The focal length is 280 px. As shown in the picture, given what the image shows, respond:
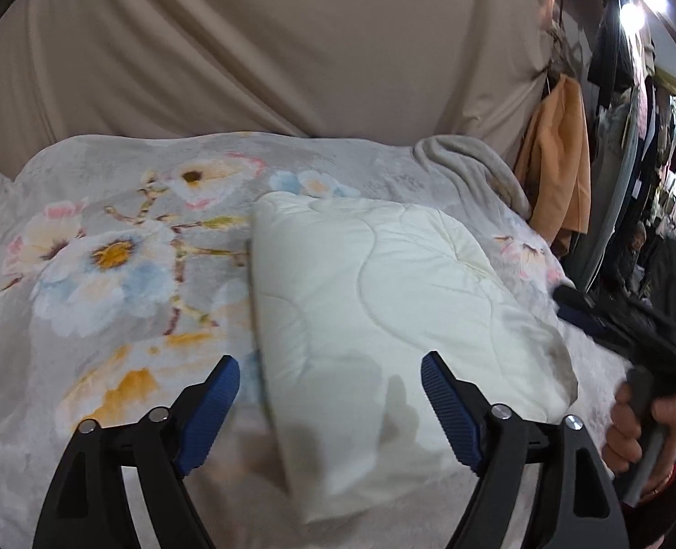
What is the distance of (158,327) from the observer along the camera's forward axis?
0.755ft

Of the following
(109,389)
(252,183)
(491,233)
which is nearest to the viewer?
(109,389)

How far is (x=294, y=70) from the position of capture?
455 mm

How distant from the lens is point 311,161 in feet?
1.711

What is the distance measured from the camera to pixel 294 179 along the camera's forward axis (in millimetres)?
462

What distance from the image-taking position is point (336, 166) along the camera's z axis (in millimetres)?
542

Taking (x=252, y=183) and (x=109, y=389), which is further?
(x=252, y=183)

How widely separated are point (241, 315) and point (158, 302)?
9.5cm

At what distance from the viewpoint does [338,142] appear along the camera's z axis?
2.029 ft

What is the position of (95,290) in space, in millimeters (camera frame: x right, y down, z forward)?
(-281, 16, 234)

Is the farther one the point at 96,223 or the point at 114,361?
the point at 96,223

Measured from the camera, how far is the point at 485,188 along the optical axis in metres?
0.591

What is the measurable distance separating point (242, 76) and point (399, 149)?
431mm

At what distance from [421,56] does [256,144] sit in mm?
443

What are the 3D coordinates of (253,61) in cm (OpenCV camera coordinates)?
(-15.8, -41.6, 40.8)

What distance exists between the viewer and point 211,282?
0.291 meters

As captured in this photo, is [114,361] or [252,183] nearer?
[114,361]

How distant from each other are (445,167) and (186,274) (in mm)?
609

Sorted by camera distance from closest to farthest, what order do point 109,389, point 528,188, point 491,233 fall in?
point 109,389 → point 491,233 → point 528,188

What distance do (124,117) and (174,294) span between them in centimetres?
46.5

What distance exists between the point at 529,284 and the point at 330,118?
0.563m

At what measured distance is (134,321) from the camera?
22.5cm

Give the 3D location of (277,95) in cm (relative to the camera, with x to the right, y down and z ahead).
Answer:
(-12.5, -37.9, 49.4)
